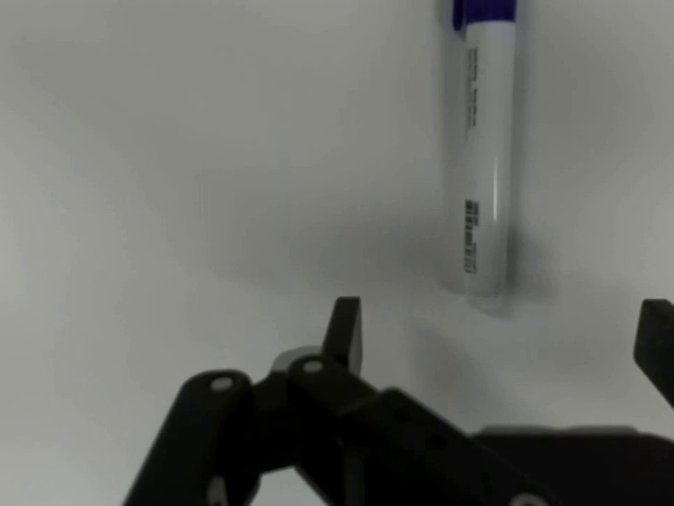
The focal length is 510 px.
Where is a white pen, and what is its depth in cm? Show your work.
Position in the image: (489, 173)
Edge pixels: (462, 152), (510, 152)
Size in the image = 510 - 462 = 48 px
Real size ≈ 1.6 cm
Depth = focal length × real size / size in the image = 510 × 1.6 / 48 = 17.0 cm
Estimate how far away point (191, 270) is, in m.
0.20
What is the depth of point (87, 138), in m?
0.18
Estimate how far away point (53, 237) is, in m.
0.19
